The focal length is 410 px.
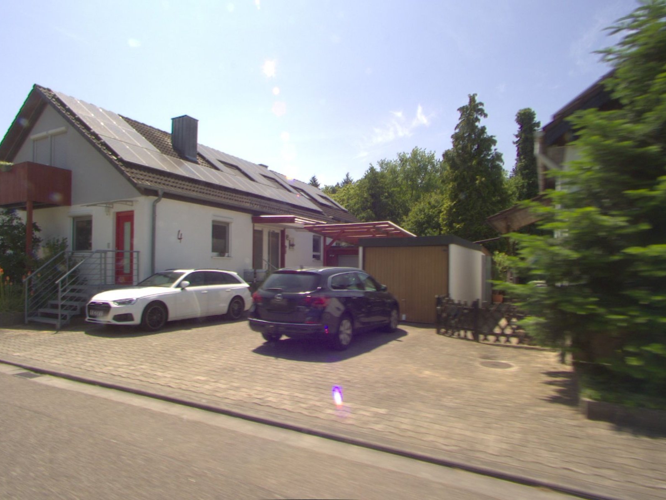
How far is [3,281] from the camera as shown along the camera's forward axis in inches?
400

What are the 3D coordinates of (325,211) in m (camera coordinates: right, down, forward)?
(-0.46, -2.13, 23.88)

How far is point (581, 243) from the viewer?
16.9 ft

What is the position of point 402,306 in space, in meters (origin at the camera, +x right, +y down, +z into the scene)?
(2.03, 1.58, 12.07)

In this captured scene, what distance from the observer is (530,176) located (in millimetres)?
29694

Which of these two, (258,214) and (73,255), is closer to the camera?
(73,255)

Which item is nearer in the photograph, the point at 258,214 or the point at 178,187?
the point at 178,187

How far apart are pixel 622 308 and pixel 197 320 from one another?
31.4 feet

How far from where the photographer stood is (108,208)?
12.2m

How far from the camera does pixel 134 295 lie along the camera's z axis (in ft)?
29.4

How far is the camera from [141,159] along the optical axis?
1224 centimetres

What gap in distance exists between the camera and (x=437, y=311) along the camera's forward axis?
11616mm

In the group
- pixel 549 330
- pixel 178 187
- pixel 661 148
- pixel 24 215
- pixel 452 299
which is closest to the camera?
pixel 661 148

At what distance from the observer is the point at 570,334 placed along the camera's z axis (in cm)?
521

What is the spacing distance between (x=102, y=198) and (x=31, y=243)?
7.99ft

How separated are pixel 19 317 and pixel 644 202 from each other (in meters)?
13.1

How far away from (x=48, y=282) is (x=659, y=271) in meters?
13.9

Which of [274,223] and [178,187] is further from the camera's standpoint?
[274,223]

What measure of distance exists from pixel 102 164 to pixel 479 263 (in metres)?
13.5

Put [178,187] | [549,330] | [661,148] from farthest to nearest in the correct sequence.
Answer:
[178,187] > [549,330] > [661,148]

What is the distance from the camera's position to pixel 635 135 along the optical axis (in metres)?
5.04

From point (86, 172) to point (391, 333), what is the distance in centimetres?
1082

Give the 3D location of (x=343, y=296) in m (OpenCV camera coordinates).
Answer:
(0.18, 0.81, 7.37)
